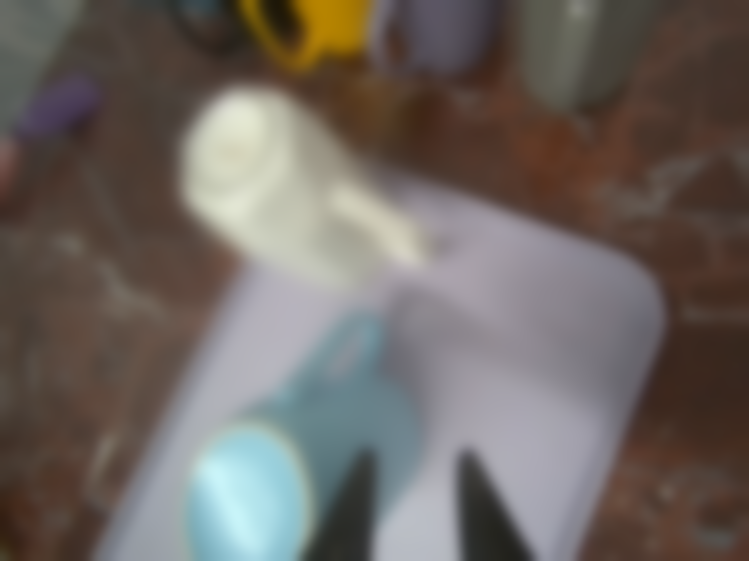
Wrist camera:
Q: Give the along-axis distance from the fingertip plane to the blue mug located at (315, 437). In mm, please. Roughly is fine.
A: 22
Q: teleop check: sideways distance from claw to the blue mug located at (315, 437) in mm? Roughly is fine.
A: left by 36
